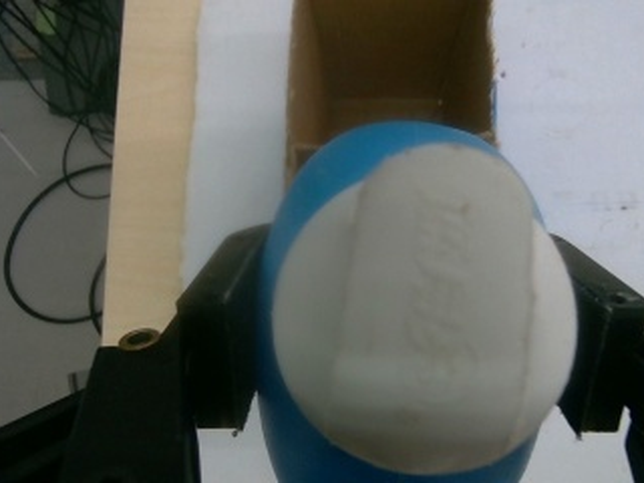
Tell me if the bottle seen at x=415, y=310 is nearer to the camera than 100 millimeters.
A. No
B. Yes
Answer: B.
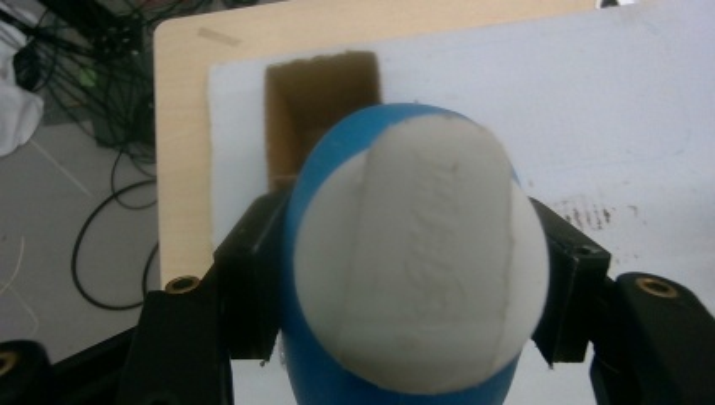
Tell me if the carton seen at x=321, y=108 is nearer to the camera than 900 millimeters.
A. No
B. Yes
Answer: B.
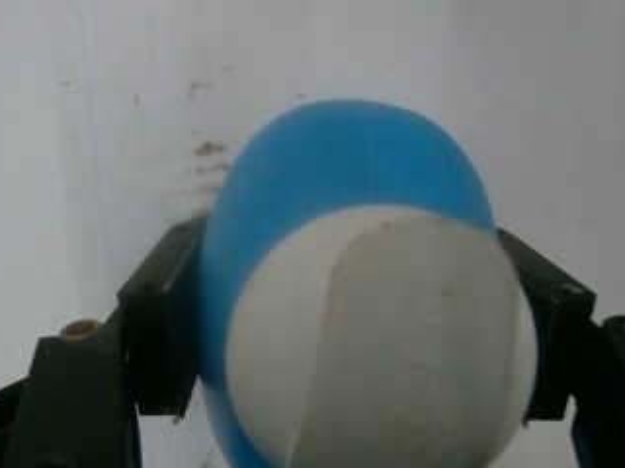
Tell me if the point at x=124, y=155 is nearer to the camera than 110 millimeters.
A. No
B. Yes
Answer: A.
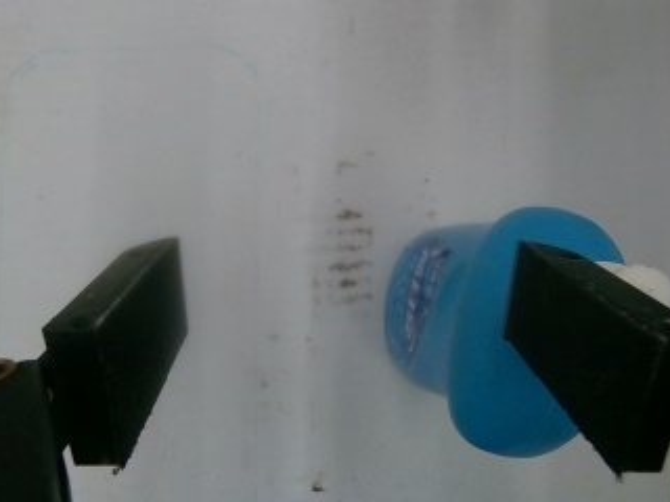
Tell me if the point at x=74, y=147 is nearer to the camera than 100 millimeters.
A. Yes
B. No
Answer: B.
